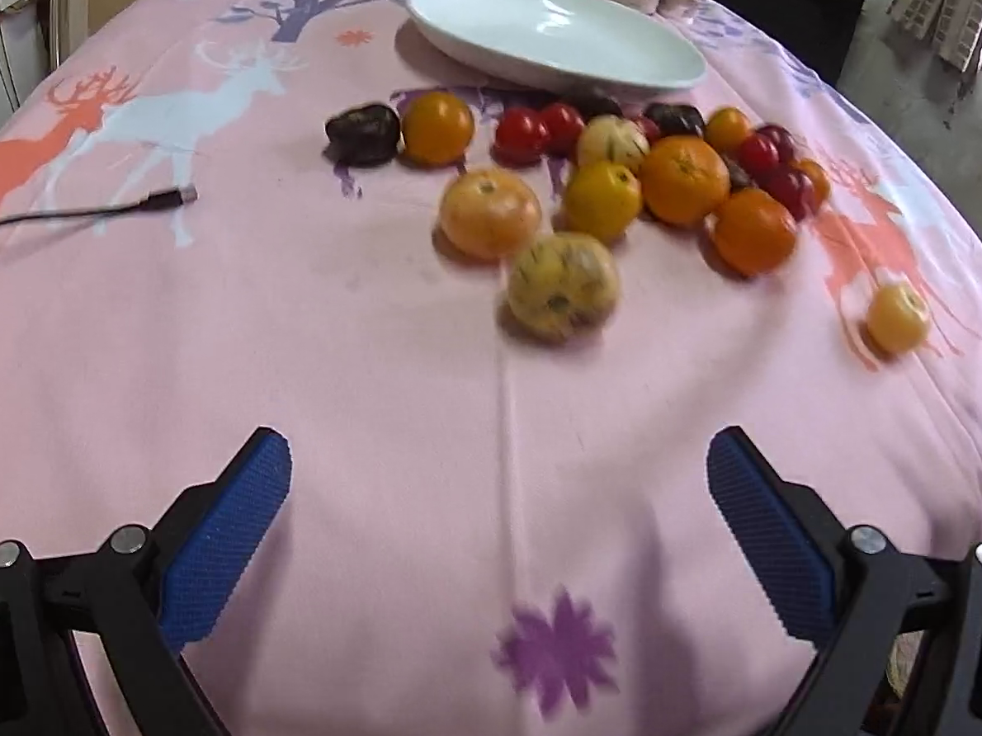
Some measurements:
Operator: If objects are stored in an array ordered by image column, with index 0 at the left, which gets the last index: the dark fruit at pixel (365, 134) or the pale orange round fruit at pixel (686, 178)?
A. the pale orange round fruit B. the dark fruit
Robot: A
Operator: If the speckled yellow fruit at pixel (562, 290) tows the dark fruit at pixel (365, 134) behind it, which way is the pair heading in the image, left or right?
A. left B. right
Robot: B
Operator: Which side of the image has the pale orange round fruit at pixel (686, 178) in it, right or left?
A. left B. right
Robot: B
